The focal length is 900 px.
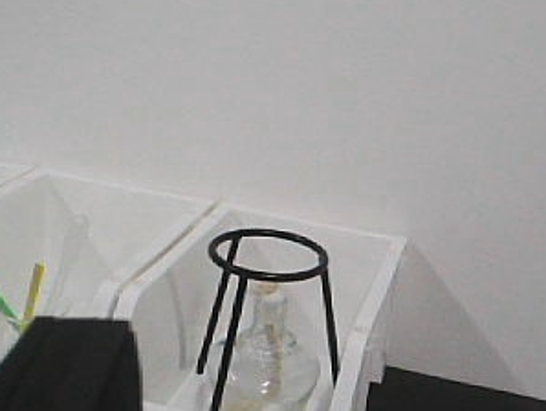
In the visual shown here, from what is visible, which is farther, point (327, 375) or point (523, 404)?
point (523, 404)

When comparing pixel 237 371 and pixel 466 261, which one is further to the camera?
pixel 466 261

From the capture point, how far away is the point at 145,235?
764mm

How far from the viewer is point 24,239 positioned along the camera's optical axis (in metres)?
0.749

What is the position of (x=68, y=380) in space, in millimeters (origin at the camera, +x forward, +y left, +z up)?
(102, 22, -19)

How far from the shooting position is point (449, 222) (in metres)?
0.707

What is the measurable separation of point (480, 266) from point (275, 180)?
0.179 m

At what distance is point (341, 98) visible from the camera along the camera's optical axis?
69.9cm

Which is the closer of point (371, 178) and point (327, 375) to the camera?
point (327, 375)

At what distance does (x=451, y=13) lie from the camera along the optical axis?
657 mm

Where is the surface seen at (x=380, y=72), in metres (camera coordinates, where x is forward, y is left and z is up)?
(0.685, -0.082, 0.102)

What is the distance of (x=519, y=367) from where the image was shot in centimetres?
72.8

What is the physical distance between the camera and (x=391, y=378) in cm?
73.9

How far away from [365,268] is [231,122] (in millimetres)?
159

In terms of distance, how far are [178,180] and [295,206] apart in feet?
0.331

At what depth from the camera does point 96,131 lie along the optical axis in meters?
0.763

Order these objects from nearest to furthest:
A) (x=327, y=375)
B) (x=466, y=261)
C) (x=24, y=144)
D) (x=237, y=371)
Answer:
(x=237, y=371), (x=327, y=375), (x=466, y=261), (x=24, y=144)

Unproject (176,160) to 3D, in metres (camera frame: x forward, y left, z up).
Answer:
(0.752, 0.079, 0.037)

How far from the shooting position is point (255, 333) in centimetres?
62.7

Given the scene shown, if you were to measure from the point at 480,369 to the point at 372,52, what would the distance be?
0.898 feet

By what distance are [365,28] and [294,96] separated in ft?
0.260

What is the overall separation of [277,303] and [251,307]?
0.061ft

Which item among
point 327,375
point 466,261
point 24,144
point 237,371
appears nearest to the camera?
point 237,371
